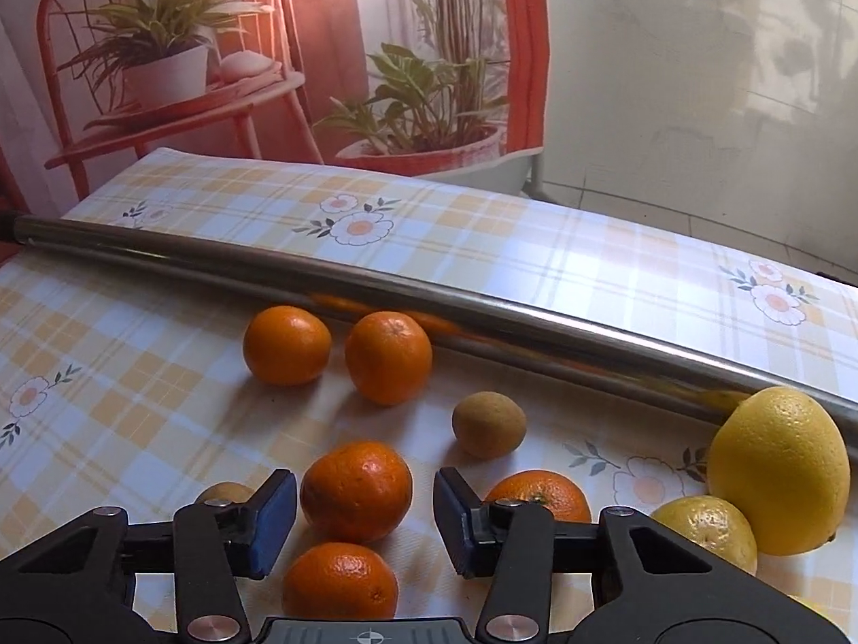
To push the large lemon at column 710, row 521 off the farther of the photo's left and right edges, which side of it do I poke, left or right?
Options: right | left
=> right
Numbering them 1 and 2 from the left in this photo, which gets number 1, the large lemon at column 710, row 521 or the orange at column 340, row 583?
Options: the orange | the large lemon
=> the orange
Suppose a haze effect is added that grows stronger toward the bottom of the picture; which of the mandarin at column 287, row 343 or the large lemon at column 710, row 521 looks hazier?
Options: the large lemon | the mandarin
=> the large lemon
If this photo were flipped top-to-bottom, on which side would the mandarin at column 287, row 343 appear, left or right?
Options: left | right
=> left
